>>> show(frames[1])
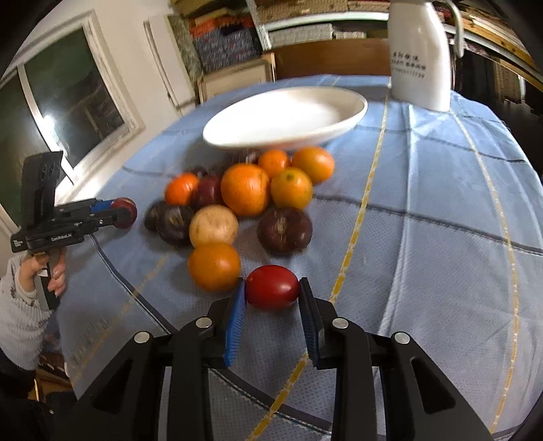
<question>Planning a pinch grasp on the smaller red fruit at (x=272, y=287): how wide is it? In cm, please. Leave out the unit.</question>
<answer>3.0</answer>
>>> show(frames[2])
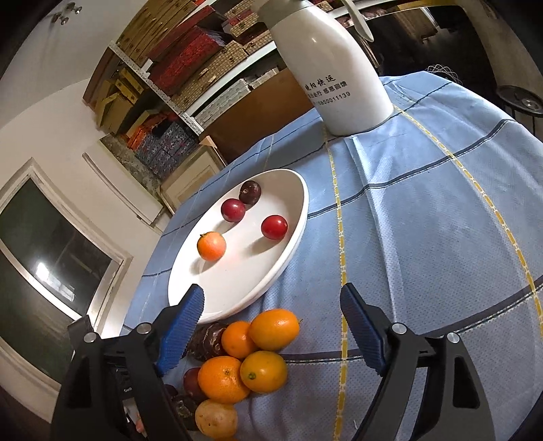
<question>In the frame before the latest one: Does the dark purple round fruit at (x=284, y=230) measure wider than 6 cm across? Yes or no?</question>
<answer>No.</answer>
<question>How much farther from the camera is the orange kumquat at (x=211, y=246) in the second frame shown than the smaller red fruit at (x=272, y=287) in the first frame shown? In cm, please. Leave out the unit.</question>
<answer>18.3</answer>
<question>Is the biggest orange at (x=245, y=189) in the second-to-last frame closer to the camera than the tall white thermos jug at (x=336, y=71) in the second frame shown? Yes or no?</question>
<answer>Yes.</answer>
